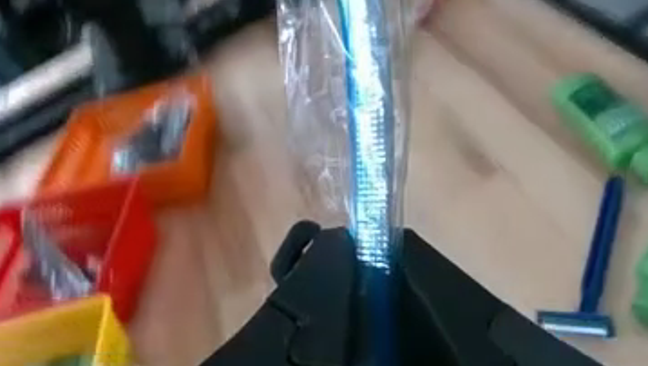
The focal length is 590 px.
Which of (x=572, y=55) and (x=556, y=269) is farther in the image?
(x=572, y=55)

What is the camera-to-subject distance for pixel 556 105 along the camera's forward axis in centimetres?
42.9

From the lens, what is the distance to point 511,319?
71 millimetres

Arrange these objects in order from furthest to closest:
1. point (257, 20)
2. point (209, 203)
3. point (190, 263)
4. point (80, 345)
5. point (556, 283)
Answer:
point (257, 20) → point (209, 203) → point (190, 263) → point (80, 345) → point (556, 283)

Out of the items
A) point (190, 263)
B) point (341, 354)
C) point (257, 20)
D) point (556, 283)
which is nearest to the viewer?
point (341, 354)

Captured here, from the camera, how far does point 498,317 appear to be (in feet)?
0.23

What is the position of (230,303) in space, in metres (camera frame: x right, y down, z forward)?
(-0.069, 0.089, 0.436)

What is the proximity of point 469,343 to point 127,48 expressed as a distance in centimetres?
64.5

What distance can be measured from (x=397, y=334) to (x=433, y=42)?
51.0 cm

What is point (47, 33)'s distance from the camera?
0.48 m

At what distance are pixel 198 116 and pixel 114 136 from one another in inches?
4.71

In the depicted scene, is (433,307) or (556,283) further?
(556,283)

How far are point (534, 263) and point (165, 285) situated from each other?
0.28 metres

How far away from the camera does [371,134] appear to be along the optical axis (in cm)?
10.2

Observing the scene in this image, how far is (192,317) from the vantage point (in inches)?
17.28

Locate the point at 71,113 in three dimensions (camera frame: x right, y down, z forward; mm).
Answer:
(-305, -84, 701)

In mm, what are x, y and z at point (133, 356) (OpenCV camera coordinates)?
(-136, 123, 419)

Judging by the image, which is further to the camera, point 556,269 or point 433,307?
point 556,269

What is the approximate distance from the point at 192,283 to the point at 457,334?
1.371ft

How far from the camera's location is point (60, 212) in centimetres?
51.5

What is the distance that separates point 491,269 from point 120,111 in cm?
40.1

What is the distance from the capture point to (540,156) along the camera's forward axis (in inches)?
16.75

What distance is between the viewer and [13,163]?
2.266ft
